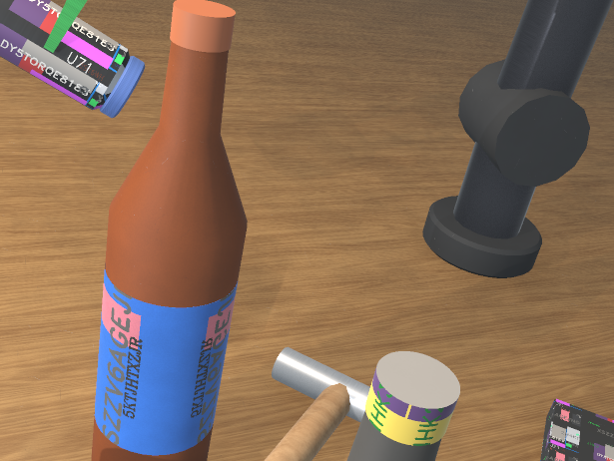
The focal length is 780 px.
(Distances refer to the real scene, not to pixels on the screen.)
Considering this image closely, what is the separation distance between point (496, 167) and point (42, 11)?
0.442 meters

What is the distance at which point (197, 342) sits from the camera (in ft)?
1.425

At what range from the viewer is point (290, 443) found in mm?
518

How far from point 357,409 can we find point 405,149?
0.581m

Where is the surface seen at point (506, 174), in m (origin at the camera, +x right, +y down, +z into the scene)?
(0.196, -0.055, 0.763)

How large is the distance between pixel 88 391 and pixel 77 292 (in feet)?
0.406

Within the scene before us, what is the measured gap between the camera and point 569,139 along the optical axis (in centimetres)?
75.5

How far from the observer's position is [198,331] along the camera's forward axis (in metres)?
0.430

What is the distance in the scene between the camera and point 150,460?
47.0 centimetres

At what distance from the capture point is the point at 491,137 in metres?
0.752

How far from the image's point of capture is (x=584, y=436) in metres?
0.589

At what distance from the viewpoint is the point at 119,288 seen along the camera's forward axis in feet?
1.379

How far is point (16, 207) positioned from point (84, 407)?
0.956ft

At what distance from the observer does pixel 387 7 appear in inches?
73.52

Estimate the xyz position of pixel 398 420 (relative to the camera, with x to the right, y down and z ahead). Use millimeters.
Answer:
(31, 64, 262)

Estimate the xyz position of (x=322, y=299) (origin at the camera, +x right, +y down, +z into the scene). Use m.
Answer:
(0.015, 0.064, 0.721)
